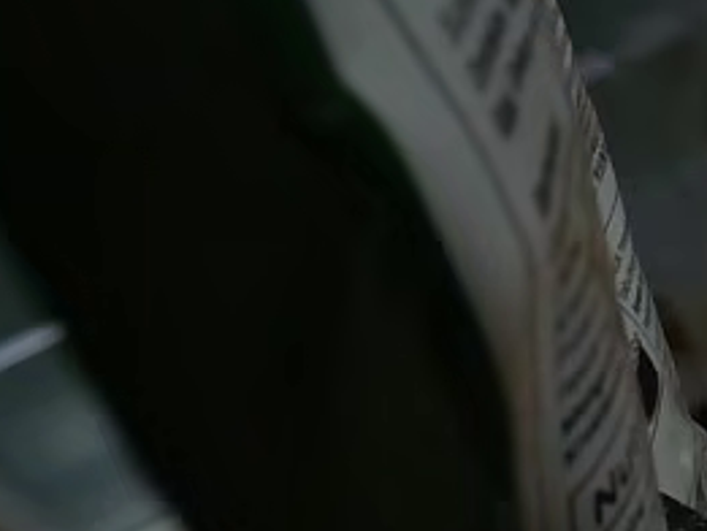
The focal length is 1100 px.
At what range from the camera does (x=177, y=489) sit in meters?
0.049

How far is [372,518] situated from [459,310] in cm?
1.1

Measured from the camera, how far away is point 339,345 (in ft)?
0.170

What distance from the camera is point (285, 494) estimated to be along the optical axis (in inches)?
2.01

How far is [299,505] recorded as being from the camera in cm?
5.2

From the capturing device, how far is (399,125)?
0.051m

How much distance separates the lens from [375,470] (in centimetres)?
5.4

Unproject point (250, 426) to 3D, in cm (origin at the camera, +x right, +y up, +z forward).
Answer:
(-0.5, -0.7, 5.0)

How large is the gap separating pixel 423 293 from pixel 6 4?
2.2 centimetres

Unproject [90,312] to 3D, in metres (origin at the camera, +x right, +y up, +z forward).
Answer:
(-0.011, -0.002, 0.046)

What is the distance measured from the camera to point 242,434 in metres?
0.050

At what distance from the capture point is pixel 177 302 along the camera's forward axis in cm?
4.8

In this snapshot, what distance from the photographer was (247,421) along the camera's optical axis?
0.163 ft

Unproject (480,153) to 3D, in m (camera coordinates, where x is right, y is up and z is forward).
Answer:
(0.006, 0.005, 0.055)
